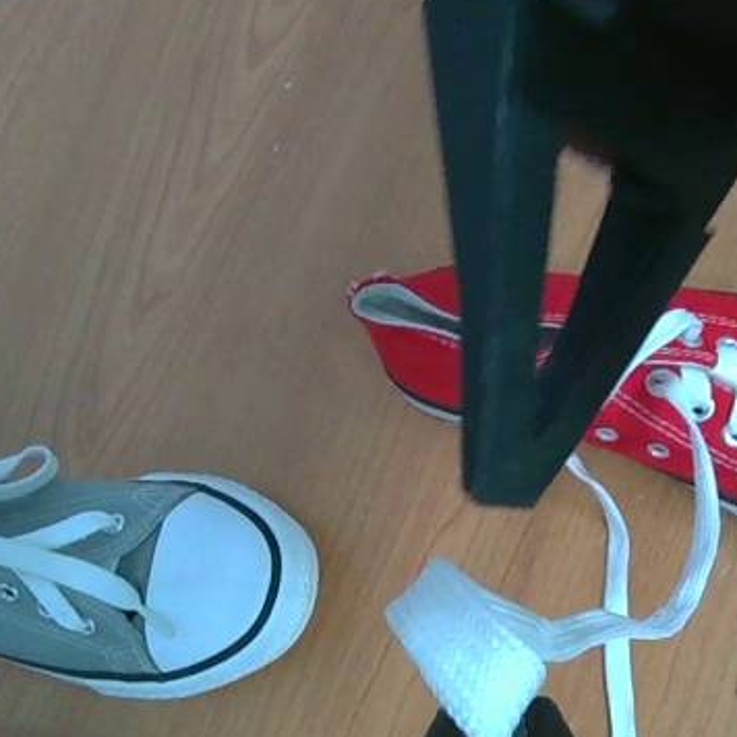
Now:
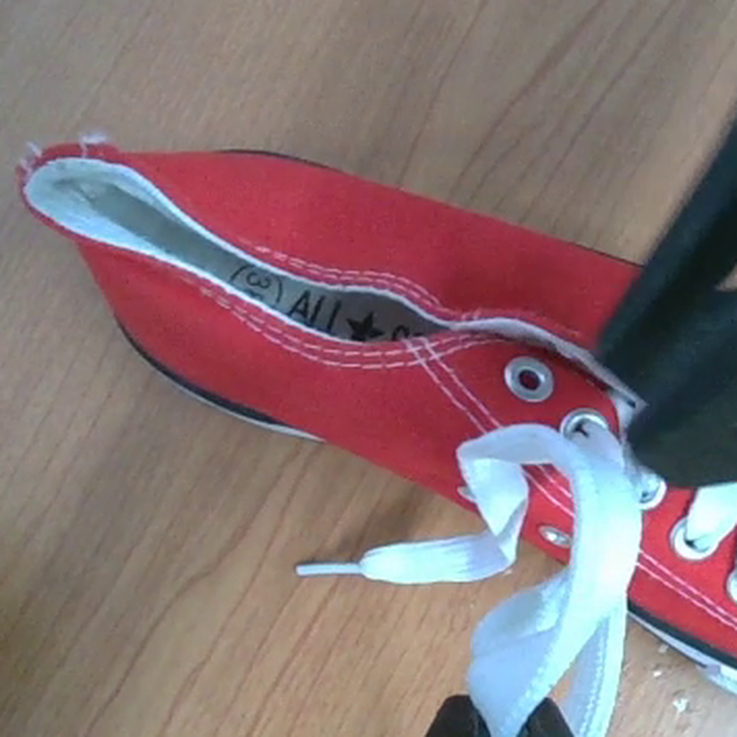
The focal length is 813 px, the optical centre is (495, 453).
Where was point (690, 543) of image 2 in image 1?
[735, 437]
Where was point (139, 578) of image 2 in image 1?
[414, 528]
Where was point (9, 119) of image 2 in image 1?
[306, 275]
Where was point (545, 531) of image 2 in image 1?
[652, 448]
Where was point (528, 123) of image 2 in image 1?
hidden
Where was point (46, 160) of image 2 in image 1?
[360, 289]
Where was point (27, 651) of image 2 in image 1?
[355, 578]
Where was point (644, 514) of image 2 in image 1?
[700, 424]
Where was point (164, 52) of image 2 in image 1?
[387, 219]
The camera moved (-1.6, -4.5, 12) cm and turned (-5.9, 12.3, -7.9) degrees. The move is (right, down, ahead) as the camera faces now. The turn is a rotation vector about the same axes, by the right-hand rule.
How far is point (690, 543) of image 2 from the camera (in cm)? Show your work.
Same point in image 1: (735, 437)
Lens distortion: small
Without the rotation = (735, 437) rotated by (5.9, -12.3, 7.9) degrees = (561, 375)
Disparity in y = 375 - 543 = -168 px
Pixels from centre = 375 - 453 = -78 px
Depth = (focal length * move down - pixels from centre * move ahead) / disparity = (813 * (-4.5) - (-78) * 12) / (-168) = (-3658.5 - (-936)) / (-168) = -2722.5 / (-168) = 16.2 cm
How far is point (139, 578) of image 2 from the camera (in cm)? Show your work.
Same point in image 1: (414, 528)
Lens distortion: small
Without the rotation = (414, 528) rotated by (5.9, -12.3, 7.9) degrees = (228, 421)
Disparity in y = 421 - 578 = -157 px
Pixels from centre = 421 - 453 = -32 px
Depth = (focal length * move down - pixels from centre * move ahead) / disparity = (813 * (-4.5) - (-32) * 12) / (-157) = (-3658.5 - (-384)) / (-157) = -3274.5 / (-157) = 20.9 cm
